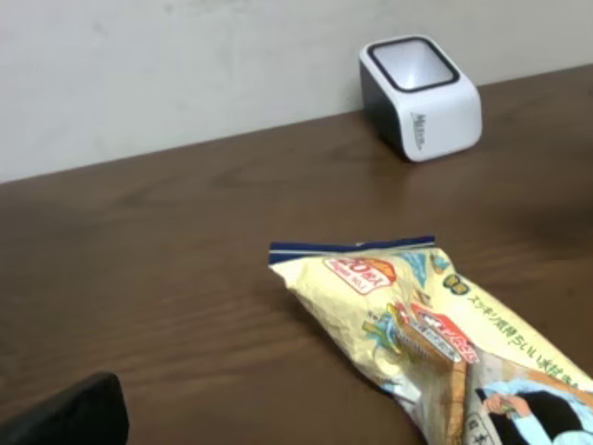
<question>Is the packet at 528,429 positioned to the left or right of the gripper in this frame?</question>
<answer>Right, I think.</answer>
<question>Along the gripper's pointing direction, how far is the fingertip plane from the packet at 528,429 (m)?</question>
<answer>Around 0.076 m forward.</answer>
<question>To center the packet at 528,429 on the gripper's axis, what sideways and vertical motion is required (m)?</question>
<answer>Move 0.057 m right and 0.090 m down.</answer>
